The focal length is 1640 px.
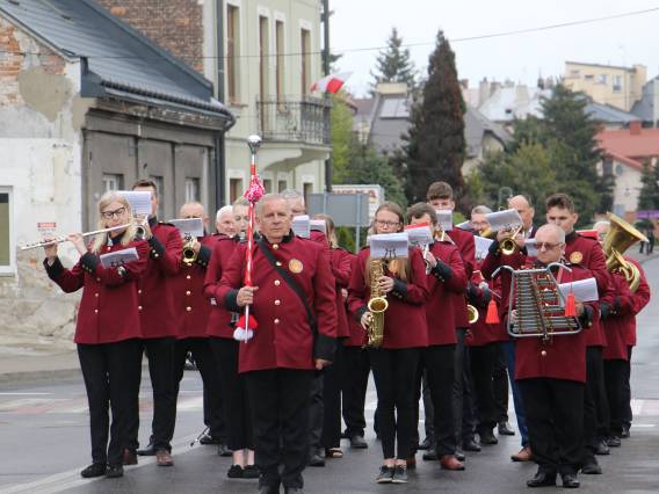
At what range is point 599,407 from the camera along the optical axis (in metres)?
12.8

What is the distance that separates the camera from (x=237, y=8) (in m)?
37.8

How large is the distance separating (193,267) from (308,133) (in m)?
27.5

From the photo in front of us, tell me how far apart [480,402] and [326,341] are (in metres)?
3.98

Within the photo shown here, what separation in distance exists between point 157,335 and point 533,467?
116 inches

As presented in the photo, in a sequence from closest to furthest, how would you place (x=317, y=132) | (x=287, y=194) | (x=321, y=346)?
1. (x=321, y=346)
2. (x=287, y=194)
3. (x=317, y=132)

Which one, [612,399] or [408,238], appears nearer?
[408,238]

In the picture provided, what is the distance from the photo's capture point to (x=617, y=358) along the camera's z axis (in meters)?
13.5

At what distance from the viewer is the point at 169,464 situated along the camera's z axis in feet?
39.7

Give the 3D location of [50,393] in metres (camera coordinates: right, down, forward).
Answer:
(-3.33, 1.75, 19.58)

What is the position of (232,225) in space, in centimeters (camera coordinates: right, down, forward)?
(-72, -16, 1220)

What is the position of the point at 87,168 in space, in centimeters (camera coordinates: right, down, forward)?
(-402, -130, 2726)

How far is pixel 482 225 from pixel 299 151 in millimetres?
25533

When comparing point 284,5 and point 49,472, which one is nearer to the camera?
point 49,472

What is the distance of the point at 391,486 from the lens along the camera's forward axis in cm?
1110

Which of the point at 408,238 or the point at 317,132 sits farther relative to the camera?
the point at 317,132

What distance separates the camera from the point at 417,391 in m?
11.7

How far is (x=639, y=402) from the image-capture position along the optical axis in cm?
1797

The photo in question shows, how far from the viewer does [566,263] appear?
11.4 m

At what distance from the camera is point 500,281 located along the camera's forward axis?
43.5 ft

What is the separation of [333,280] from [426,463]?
8.38 feet

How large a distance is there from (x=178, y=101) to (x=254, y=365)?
2185 centimetres

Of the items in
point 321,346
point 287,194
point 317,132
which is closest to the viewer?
point 321,346
